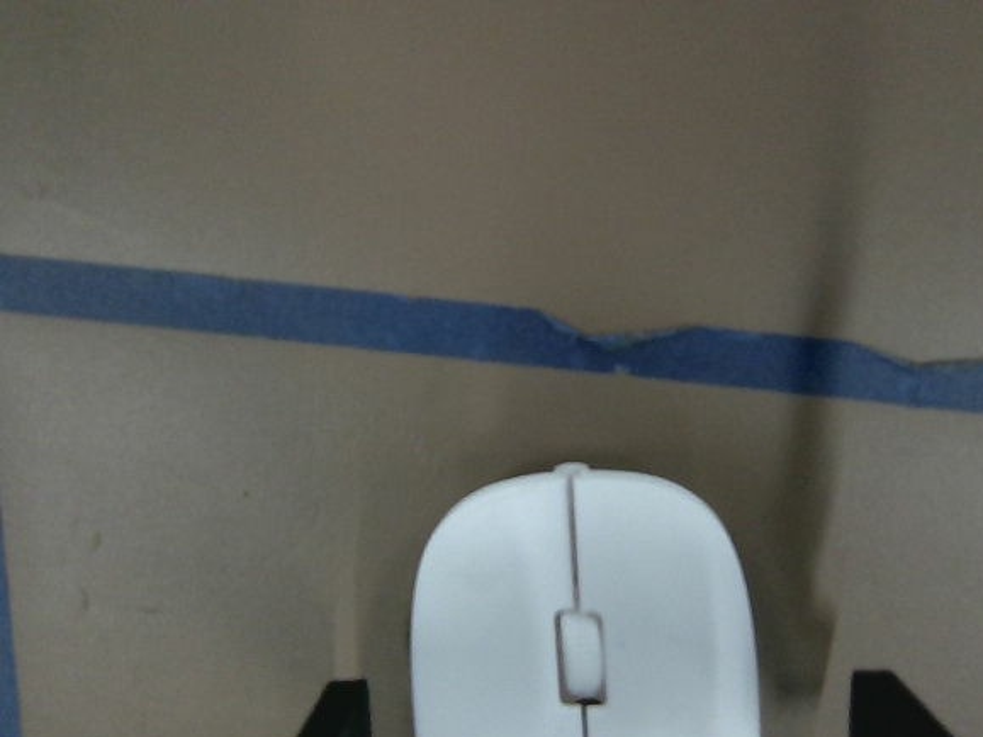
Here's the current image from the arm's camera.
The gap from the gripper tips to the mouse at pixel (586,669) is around 39 millimetres.
